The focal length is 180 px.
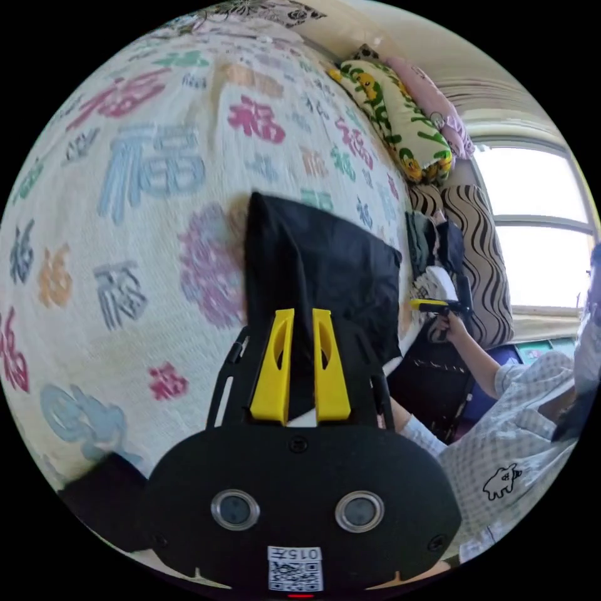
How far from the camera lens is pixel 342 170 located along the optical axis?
0.419 metres

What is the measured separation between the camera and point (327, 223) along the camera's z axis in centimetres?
34.7

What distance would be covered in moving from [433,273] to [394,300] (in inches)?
14.16

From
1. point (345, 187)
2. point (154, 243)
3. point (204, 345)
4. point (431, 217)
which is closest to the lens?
point (154, 243)

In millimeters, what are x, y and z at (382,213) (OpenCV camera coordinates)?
(308, -364, 593)

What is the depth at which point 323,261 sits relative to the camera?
1.133 feet

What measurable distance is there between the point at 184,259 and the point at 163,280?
0.130ft

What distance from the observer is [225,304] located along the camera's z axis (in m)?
0.245

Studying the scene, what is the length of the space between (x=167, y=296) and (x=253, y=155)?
29.2 cm

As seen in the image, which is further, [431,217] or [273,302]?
[431,217]

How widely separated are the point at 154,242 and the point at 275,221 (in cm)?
18.1

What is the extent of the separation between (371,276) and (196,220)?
0.437 m

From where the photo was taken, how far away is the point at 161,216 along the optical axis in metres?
0.173

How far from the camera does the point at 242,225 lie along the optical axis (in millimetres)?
255

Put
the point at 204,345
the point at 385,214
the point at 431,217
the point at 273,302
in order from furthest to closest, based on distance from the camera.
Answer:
the point at 431,217, the point at 385,214, the point at 273,302, the point at 204,345

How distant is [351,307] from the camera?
426 millimetres

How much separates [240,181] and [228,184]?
0.080ft

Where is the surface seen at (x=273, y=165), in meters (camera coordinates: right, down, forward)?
(-0.060, -0.282, 0.282)

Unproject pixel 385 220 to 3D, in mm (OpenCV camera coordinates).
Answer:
(327, -347, 611)

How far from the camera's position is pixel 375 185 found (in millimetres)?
578

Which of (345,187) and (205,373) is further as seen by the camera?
(345,187)

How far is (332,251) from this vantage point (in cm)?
35.9
